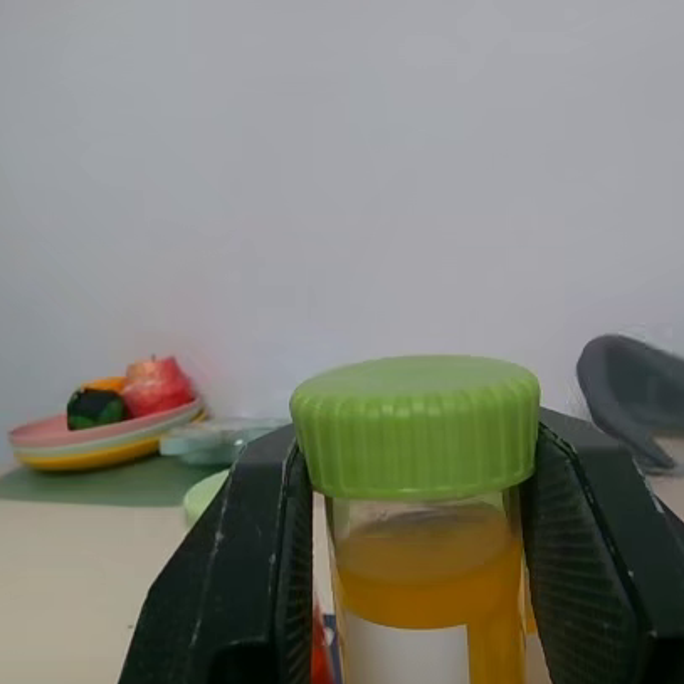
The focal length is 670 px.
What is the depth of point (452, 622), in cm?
8.3
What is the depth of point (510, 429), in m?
0.077
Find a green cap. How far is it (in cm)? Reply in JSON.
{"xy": [410, 427], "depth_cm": 7.4}
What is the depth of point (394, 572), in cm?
8.3
